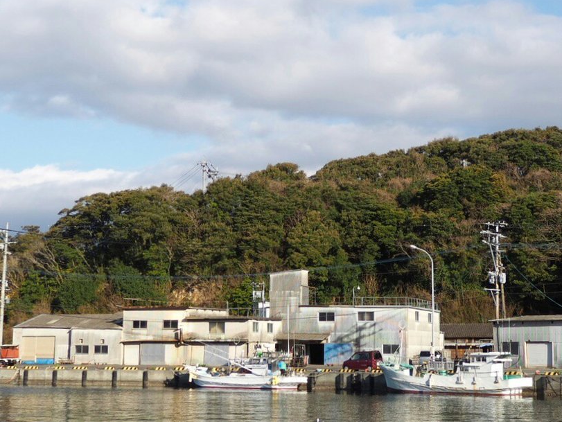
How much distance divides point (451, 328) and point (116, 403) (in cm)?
3308

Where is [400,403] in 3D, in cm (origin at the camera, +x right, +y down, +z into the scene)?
(658, 1051, 5330)

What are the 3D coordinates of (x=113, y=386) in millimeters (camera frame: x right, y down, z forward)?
(-12326, 12892, 72487)

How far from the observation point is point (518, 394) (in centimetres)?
5842

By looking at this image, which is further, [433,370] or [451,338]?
[451,338]

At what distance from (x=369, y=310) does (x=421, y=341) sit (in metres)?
4.58

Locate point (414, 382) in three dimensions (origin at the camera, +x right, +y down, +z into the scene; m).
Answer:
(8.54, 10.97, 62.28)

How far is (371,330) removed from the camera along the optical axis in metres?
73.8

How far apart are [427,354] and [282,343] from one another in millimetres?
12382

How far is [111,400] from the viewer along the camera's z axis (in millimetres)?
55962

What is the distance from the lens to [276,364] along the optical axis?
68.2 m

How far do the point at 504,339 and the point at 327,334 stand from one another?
48.9 ft

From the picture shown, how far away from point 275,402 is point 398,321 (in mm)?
20775

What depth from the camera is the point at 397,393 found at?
62.5m

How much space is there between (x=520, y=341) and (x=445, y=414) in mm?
22506

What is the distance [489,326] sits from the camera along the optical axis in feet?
248

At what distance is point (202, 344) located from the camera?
77.6 meters

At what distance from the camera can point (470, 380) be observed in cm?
5919

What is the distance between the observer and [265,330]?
77808 millimetres
